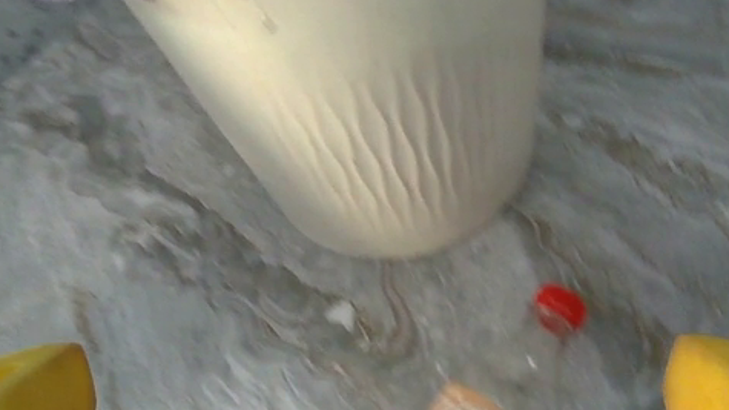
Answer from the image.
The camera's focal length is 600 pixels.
If a pan meant to centre the red cap at (560, 307) went the wrong way, which edge of the view would the red cap at (560, 307) drift toward, right or left?
Right
Which vertical edge of the picture, left or right, is nearest to the red cap at (560, 307)?
Right
